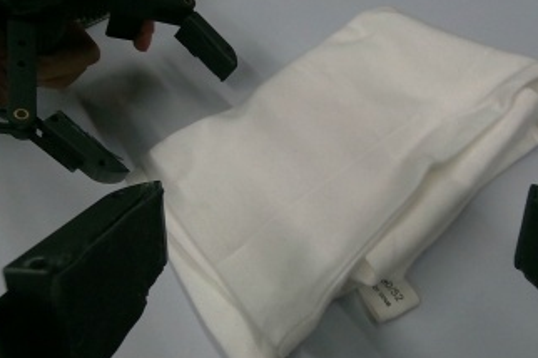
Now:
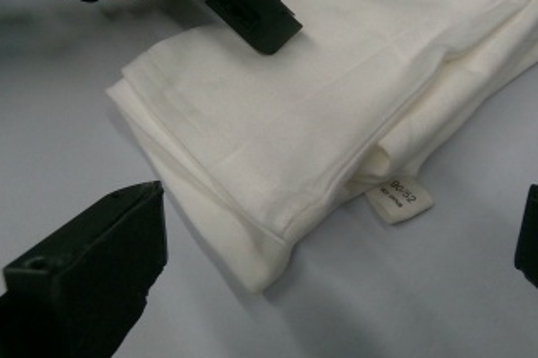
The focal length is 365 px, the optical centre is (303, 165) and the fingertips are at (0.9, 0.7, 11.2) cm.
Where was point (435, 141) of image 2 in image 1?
[419, 249]
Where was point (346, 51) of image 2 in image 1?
[342, 148]
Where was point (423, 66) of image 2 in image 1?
[411, 172]
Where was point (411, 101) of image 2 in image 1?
[400, 211]
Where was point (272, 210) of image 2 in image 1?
[270, 318]
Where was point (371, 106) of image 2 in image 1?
[363, 209]
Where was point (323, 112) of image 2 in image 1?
[319, 214]
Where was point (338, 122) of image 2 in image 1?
[333, 225]
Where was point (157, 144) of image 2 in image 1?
[171, 235]
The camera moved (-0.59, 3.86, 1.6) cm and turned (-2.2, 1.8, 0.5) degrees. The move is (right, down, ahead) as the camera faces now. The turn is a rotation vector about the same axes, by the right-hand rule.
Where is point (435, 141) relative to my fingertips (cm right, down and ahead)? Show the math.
In image 1: (419, 249)
Lens distortion: small
Without the rotation = (419, 249) rotated by (2.2, -1.8, -0.5) degrees = (406, 233)
Shift in y = 233 − 141 = 92 px
Pixels from centre = 233 − 165 = 68 px
Depth = (focal length × move down − pixels from centre × move ahead) ÷ shift = (365 × 3.86 − 68 × 1.6) ÷ 92 = (1408.9 − 108.8) ÷ 92 = 1300.1 ÷ 92 = 14.1 cm
Right of the camera = (x − centre x) × depth ÷ focal length = (435 − 303) × 14.1 ÷ 365 = 5.1 cm
Down from the camera = (y − centre y) × depth ÷ focal length = (141 − 165) × 14.1 ÷ 365 = -0.9 cm
Offset = (right, down, depth) − fingertips = (5.1, -0.9, 14.1) − (0.9, 0.7, 11.2) = (4.2, -1.6, 2.9) cm
Is that point where the fingertips would close? no
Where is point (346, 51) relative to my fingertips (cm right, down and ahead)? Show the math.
In image 1: (342, 148)
Lens distortion: small
Without the rotation = (342, 148) rotated by (2.2, -1.8, -0.5) degrees = (330, 134)
Shift in y = 134 − 51 = 83 px
Pixels from centre = 134 − 165 = -31 px
Depth = (focal length × move down − pixels from centre × move ahead) ÷ shift = (365 × 3.86 − (-31) × 1.6) ÷ 83 = (1408.9 − (-49.6)) ÷ 83 = 1458.5 ÷ 83 = 17.6 cm
Right of the camera = (x − centre x) × depth ÷ focal length = (346 − 303) × 17.6 ÷ 365 = 2.1 cm
Down from the camera = (y − centre y) × depth ÷ focal length = (51 − 165) × 17.6 ÷ 365 = -5.5 cm
Offset = (right, down, depth) − fingertips = (2.1, -5.5, 17.6) − (0.9, 0.7, 11.2) = (1.2, -6.2, 6.4) cm
Is that point where the fingertips would close? no
